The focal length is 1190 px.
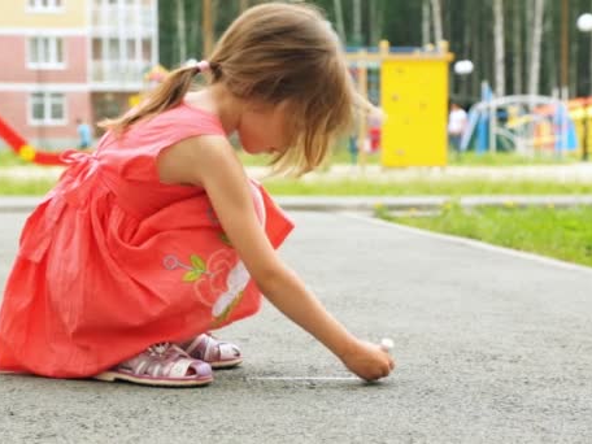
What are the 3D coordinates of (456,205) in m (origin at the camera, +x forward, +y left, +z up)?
(10.66, -1.43, 0.15)

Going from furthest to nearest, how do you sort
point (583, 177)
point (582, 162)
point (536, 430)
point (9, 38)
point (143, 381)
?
point (9, 38) → point (582, 162) → point (583, 177) → point (143, 381) → point (536, 430)

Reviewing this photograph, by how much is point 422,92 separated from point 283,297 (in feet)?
63.2

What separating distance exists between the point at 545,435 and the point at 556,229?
6170 mm

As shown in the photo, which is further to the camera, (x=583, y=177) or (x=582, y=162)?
(x=582, y=162)

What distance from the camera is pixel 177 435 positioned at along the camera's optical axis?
2525mm

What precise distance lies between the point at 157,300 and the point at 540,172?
18.6 m

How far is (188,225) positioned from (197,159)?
0.21 m

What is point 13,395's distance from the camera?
9.73 ft

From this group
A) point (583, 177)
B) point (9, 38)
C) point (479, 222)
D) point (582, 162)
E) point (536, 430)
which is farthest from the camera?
point (9, 38)

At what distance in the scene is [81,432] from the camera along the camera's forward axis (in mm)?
2541

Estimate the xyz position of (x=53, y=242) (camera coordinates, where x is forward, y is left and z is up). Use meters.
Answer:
(3.23, 0.65, -0.05)

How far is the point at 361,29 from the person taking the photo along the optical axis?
5751 cm

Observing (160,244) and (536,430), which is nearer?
(536,430)

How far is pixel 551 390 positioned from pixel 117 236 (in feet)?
3.93

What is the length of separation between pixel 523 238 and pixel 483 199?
195 inches

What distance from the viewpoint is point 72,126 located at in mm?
53985

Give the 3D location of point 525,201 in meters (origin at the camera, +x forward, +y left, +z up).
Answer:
(12.73, -2.45, 0.22)

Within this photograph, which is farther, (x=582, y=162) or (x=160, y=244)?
(x=582, y=162)

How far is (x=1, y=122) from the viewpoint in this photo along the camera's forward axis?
17.4 m

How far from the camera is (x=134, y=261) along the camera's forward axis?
3.11m

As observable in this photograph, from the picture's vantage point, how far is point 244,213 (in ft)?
9.78

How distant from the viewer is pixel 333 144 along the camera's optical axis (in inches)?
125
